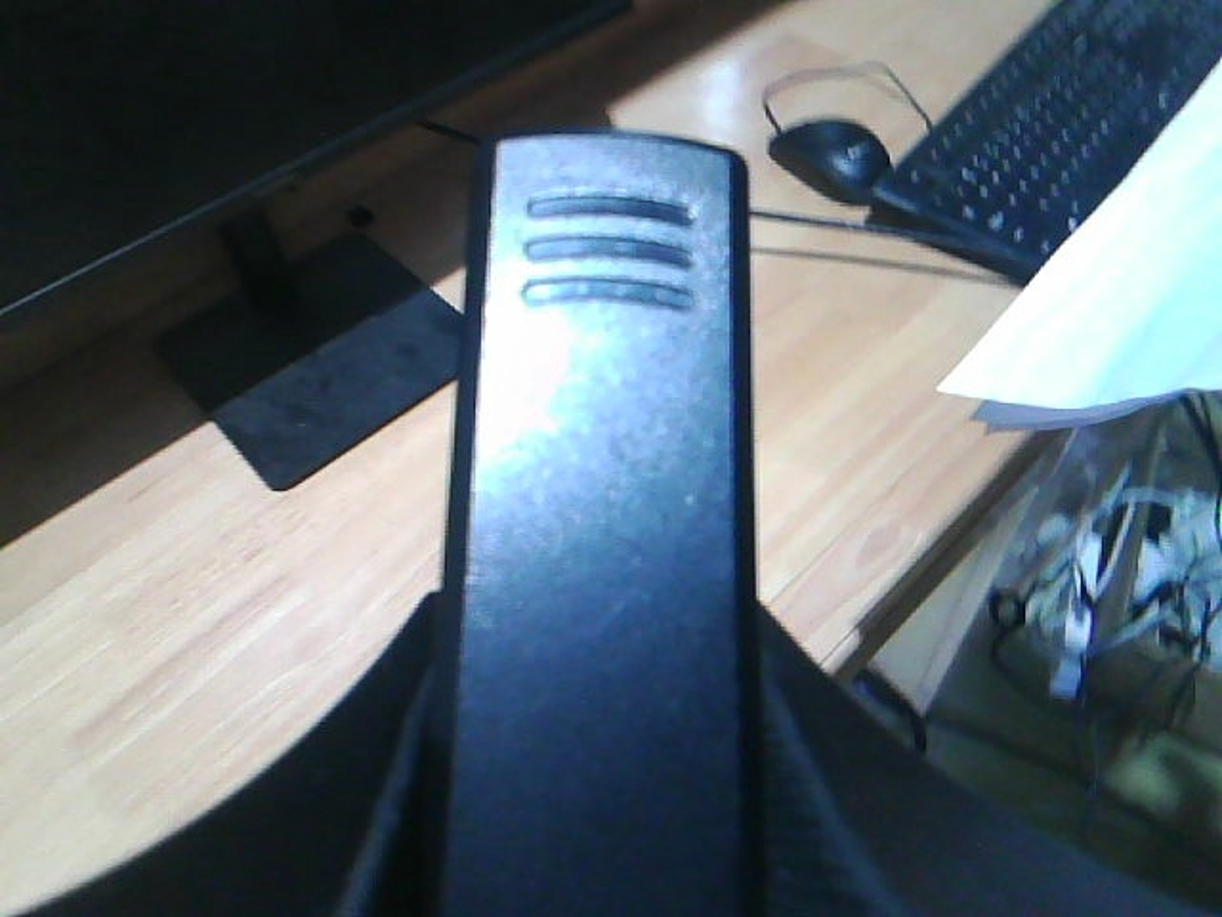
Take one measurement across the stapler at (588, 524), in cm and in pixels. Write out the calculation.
Actual span ≈ 3.1 cm
Edge pixels: (447, 526), (753, 523)
Span in the image = √((753 − 447)² + (526 − 523)²) = 306 px
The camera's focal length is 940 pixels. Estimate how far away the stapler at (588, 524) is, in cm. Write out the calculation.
Distance = focal length × actual span ÷ span in the image = 940 × 3.1 ÷ 306 = 9.5 cm
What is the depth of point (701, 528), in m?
0.093
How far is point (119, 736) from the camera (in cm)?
49.1
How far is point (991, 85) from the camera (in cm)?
73.3
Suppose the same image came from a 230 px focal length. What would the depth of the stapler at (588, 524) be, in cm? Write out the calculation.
Distance = focal length × actual span ÷ span in the image = 230 × 3.1 ÷ 306 = 2.3 cm
